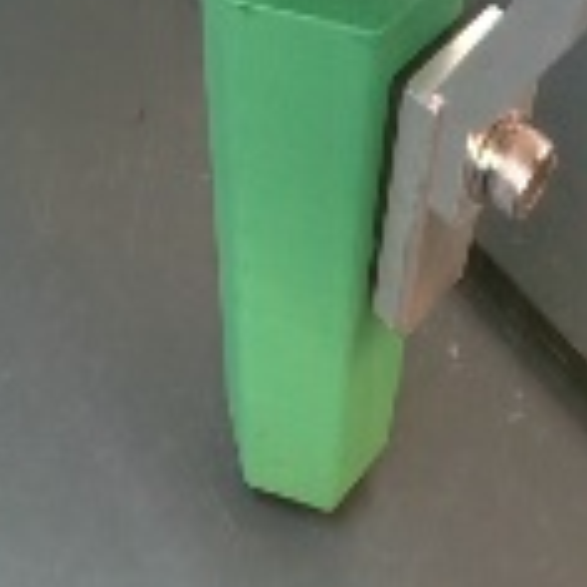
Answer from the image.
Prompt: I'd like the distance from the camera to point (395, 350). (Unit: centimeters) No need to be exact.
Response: 17 cm

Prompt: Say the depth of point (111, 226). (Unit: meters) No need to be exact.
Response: 0.23 m

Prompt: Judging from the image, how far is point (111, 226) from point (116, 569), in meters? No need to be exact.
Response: 0.08 m

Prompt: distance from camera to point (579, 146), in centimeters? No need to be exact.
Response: 21 cm

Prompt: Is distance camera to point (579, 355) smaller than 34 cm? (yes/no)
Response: Yes

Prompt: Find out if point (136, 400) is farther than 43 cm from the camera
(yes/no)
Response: No

